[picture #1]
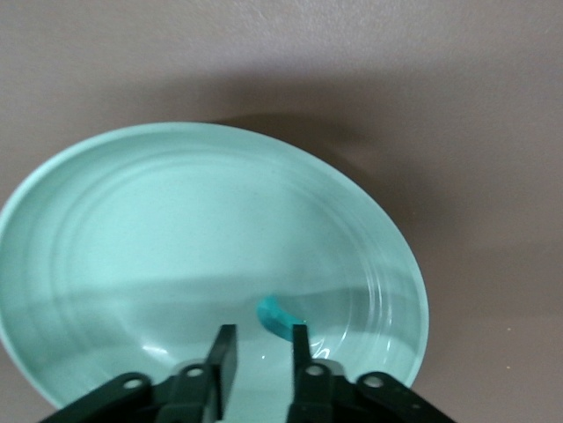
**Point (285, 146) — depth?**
12.3 centimeters

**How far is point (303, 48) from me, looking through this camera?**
13.1 centimeters

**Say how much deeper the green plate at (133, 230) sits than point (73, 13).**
3.1 centimeters

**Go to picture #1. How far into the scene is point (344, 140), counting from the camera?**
14.5 centimeters

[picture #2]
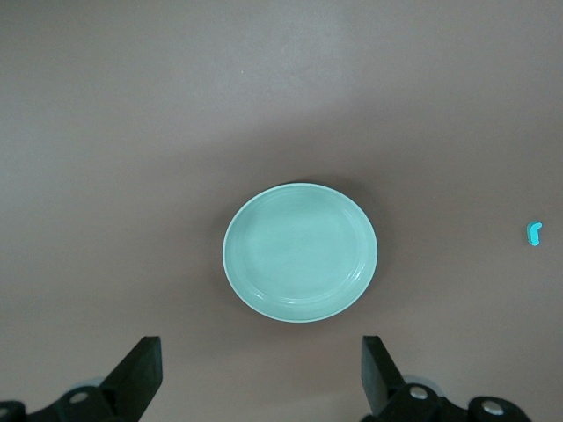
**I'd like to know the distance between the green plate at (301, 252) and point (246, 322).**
13.9 centimeters

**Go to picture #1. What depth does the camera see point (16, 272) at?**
15.3 centimeters

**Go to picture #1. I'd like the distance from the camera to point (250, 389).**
20.0 centimeters

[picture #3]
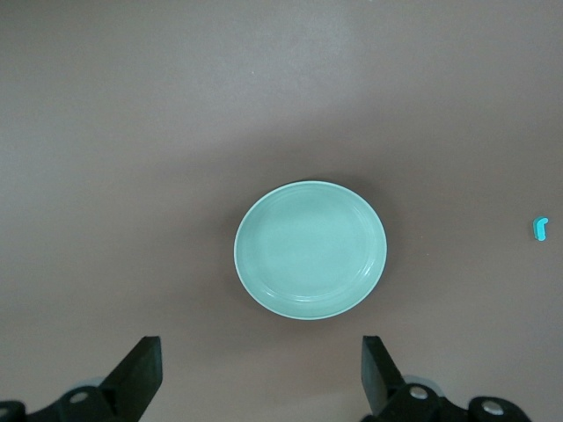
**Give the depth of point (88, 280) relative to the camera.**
48.1 centimeters

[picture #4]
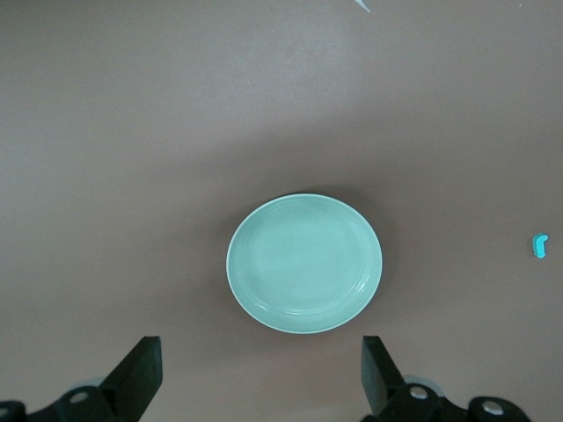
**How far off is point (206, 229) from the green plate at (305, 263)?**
13.7 centimeters

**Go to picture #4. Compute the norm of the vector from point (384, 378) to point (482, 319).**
45.7 centimeters

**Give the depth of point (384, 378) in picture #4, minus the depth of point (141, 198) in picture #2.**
-32.1 centimeters

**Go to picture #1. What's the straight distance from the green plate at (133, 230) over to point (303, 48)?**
11.1 centimeters

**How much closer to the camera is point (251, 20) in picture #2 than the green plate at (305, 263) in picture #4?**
8.4 centimeters

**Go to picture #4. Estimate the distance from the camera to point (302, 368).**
51.3 centimeters

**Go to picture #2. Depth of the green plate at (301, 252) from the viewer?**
45.6 centimeters

